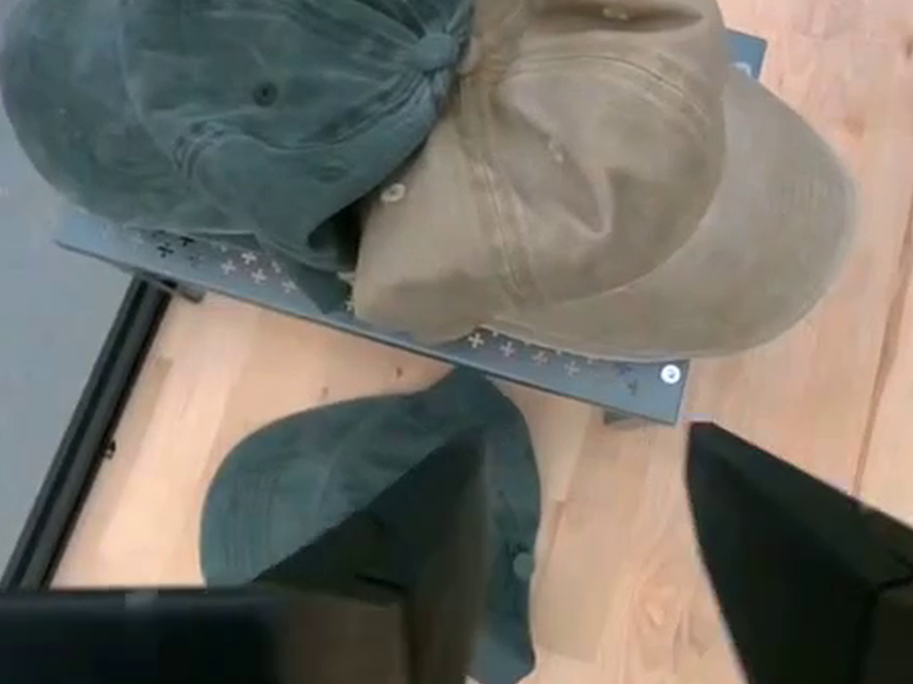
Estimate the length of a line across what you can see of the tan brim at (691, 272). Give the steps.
Physical span ≈ 13.3 cm
Edge pixels: (612, 356), (821, 138)
Apparent span = √((821 - 612)² + (356 - 138)²) = 302 px
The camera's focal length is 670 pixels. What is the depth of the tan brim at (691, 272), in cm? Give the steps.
Distance = focal length · physical span / apparent span = 670 · 13.3 / 302 = 29.5 cm
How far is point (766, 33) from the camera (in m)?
0.515
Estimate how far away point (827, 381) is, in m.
0.467
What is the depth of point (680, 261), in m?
0.255
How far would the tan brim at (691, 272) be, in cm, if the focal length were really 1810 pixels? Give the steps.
Distance = focal length · physical span / apparent span = 1810 · 13.3 / 302 = 79.7 cm
